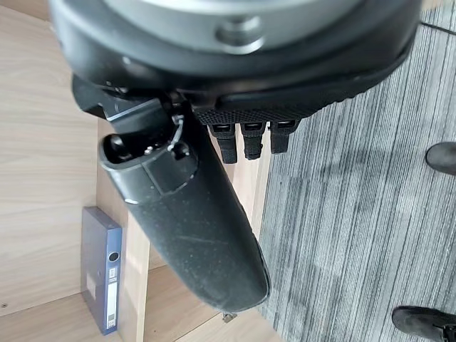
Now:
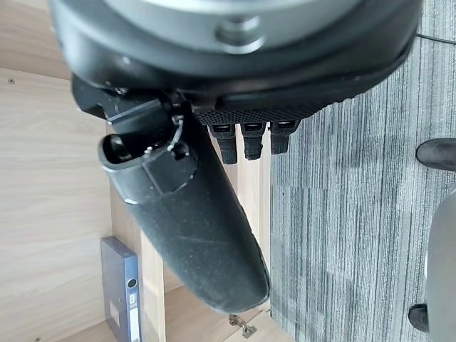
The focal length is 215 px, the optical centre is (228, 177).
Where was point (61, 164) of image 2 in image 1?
[46, 120]
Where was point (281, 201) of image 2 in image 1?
[277, 190]
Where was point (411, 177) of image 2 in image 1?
[416, 178]
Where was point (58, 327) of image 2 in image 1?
[27, 295]
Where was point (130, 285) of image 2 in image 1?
[111, 258]
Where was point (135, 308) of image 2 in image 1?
[114, 283]
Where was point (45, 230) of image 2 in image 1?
[21, 190]
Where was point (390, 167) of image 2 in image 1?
[397, 167]
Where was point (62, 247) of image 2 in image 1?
[39, 211]
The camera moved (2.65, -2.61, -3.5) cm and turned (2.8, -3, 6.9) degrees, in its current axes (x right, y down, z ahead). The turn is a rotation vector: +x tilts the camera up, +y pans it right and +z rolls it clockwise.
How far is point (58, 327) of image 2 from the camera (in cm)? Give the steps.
In image 1: (27, 295)
Lens distortion: small
Corrected for the turn = (27, 295) rotated by (-2.8, 3, -6.9) degrees = (57, 326)
Disparity in x = 57 - 58 = -1 px, too small to triangulate
Estimated depth ≈ 60.8 cm
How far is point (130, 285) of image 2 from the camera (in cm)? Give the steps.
In image 1: (111, 258)
Lens distortion: small
Corrected for the turn = (111, 258) rotated by (-2.8, 3, -6.9) degrees = (134, 281)
Disparity in x = 134 - 130 = 4 px, too small to triangulate
Estimated depth ≈ 54.2 cm
